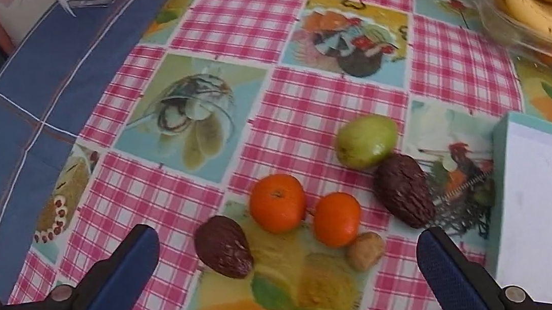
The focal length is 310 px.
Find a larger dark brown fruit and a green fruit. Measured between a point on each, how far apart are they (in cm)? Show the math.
Larger dark brown fruit: pixel (404, 195), depth ≈ 19.4 cm
Green fruit: pixel (366, 140), depth ≈ 20.5 cm
Gap in the image plane ≈ 4.4 cm
Depth gap = 20.5 - 19.4 = 1.1 cm
Total distance = √(gap in the image plane² + depth gap²) = √(4.4² + 1.1²) = 4.5 cm
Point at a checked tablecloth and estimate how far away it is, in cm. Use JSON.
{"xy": [330, 62], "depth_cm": 27.9}
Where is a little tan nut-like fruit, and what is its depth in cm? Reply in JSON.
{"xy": [364, 250], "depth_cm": 18.4}
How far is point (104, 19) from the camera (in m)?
0.351
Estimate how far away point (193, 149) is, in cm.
24.9
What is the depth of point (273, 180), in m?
0.201
